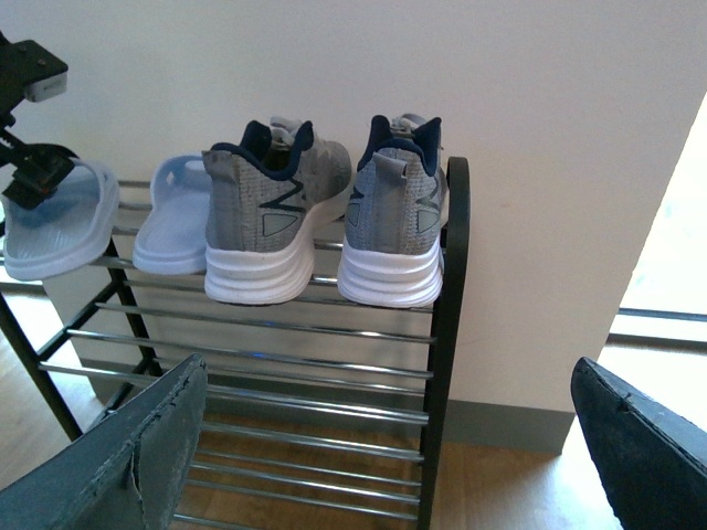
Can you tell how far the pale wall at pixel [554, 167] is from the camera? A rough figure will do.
0.51 m.
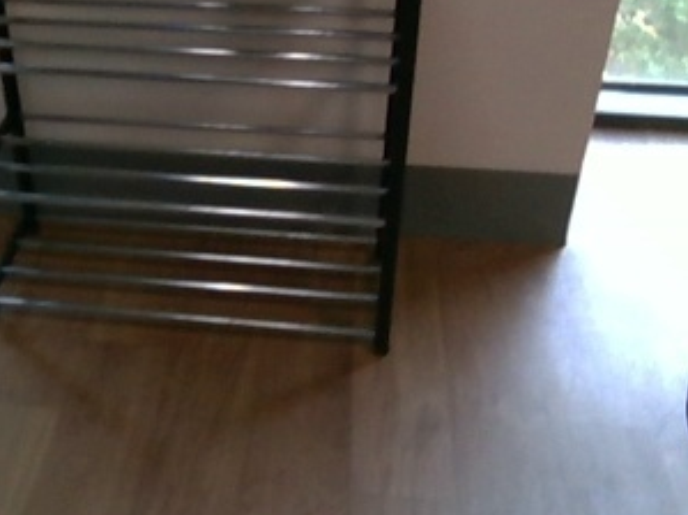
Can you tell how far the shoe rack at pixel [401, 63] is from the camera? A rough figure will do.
0.91 m.
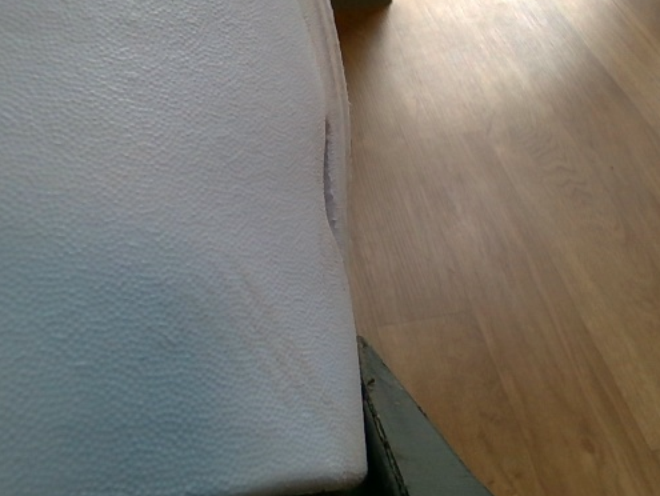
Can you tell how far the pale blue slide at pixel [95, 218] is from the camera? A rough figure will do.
0.06 m.
